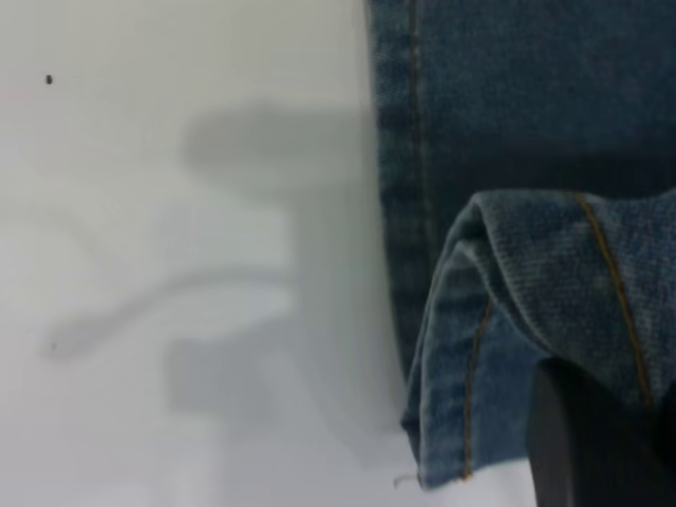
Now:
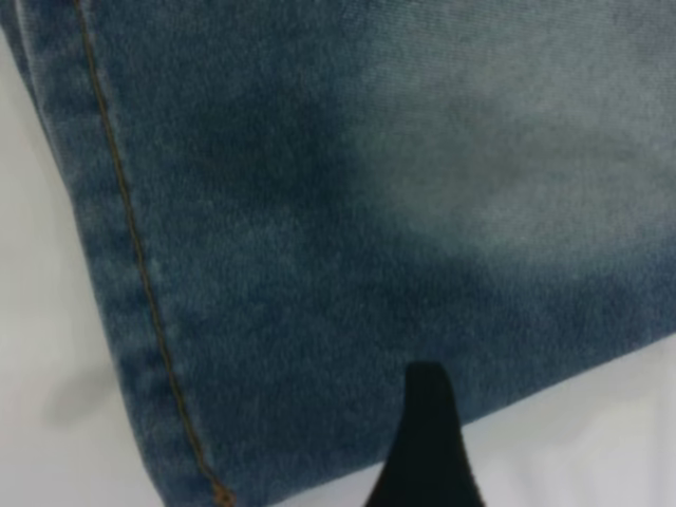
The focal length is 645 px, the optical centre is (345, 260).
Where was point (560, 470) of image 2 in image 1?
out of view
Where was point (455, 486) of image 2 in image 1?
on the gripper
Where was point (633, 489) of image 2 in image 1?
out of view
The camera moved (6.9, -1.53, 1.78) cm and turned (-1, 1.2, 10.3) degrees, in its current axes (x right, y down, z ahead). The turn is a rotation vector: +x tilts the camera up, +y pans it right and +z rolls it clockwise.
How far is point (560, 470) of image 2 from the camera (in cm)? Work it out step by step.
Same point in image 1: out of view, so can't triangulate
Estimated depth ≈ 20.7 cm
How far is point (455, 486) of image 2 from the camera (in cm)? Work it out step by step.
Same point in image 1: it moves with the camera, so can't triangulate
Estimated depth ≈ 8.6 cm
